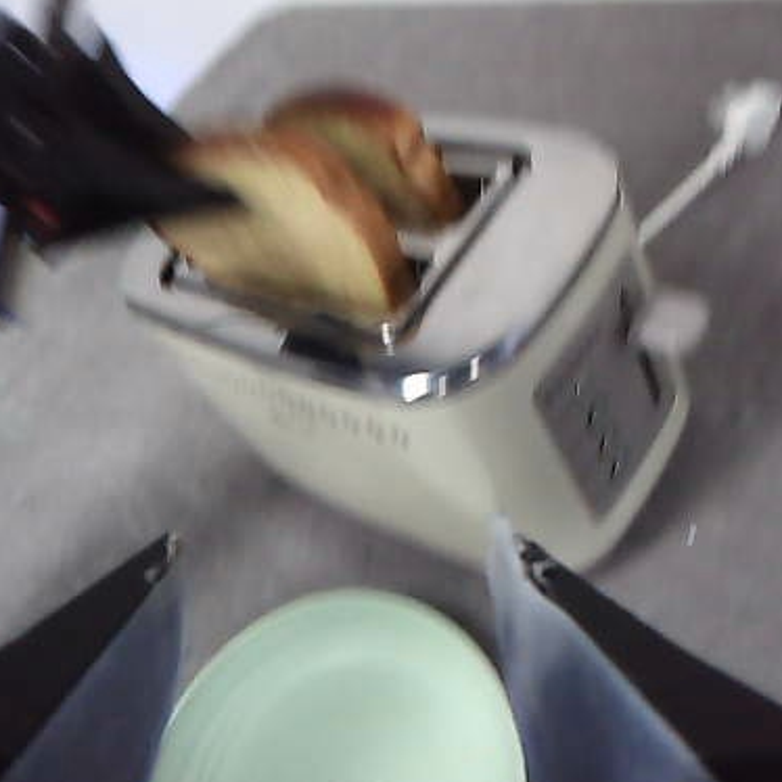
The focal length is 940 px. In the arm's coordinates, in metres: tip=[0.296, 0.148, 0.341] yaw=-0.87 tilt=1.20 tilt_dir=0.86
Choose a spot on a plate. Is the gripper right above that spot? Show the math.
Plate: pixel (350, 711)
Spot straight below the gripper: below the picture
Offset right in the picture ≈ -0.125 m
Offset up in the picture ≈ 0.148 m
Picture right, in the arm's axes = (cos(yaw), sin(yaw)) = (cos(-0.87), sin(-0.87)) = (0.645, -0.764)
Picture up, in the arm's axes = (-sin(yaw), cos(yaw)) = (0.764, 0.645)
Move = offset right · picture right + offset up · picture up = -0.125 · (0.645, -0.764) + 0.148 · (0.764, 0.645) = (0.032, 0.191) m
New position = tip + move = (0.296, 0.148) + (0.032, 0.191) = (0.328, 0.339) m
Length of the move = √(0.032² + 0.191²) = 0.194 m
Lined up (within 0.02 m)? 0.194 ≥ 0.02, so no
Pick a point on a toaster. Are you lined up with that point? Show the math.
Toaster: pixel (498, 402)
Spot straight below the gripper: below the picture
Offset right in the picture ≈ 0.000 m
Offset up in the picture ≈ 0.174 m
Picture right, in the arm's axes = (cos(yaw), sin(yaw)) = (cos(-0.87), sin(-0.87)) = (0.645, -0.764)
Picture up, in the arm's axes = (-sin(yaw), cos(yaw)) = (0.764, 0.645)
Move = offset right · picture right + offset up · picture up = 0.000 · (0.645, -0.764) + 0.174 · (0.764, 0.645) = (0.133, 0.112) m
New position = tip + move = (0.296, 0.148) + (0.133, 0.112) = (0.429, 0.260) m
Length of the move = √(0.133² + 0.112²) = 0.174 m
Lined up (within 0.02 m)? 0.174 ≥ 0.02, so no
